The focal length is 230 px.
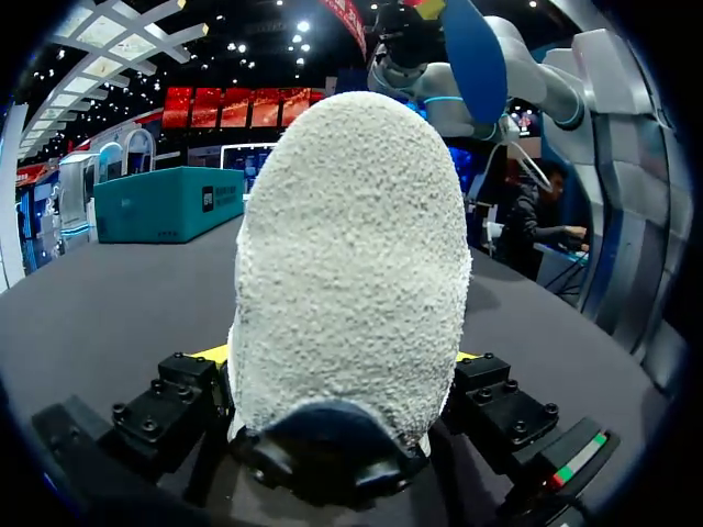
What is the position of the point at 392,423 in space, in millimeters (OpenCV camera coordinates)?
(12, 41, 48)

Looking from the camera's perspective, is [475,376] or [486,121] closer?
[475,376]

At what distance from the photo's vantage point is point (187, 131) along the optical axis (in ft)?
11.96

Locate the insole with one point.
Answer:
[472, 56]

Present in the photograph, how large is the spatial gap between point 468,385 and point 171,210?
1.505 ft

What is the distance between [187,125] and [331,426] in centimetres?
583.7

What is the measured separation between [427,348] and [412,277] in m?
0.02

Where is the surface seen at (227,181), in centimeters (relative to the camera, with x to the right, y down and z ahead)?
(-29.9, -21.0, 52.2)

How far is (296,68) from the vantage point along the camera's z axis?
3.85 metres

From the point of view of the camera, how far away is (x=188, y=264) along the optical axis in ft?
0.89

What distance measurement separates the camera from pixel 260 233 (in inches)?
2.04

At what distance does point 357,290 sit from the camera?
0.161ft

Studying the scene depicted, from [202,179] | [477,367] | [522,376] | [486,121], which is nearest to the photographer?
[477,367]

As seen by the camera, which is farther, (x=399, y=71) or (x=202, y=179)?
(x=202, y=179)

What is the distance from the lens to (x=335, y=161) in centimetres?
5.1

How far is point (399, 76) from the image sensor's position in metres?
0.32

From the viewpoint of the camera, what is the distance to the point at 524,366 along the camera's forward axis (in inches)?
4.98

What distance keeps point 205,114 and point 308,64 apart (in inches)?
101.31
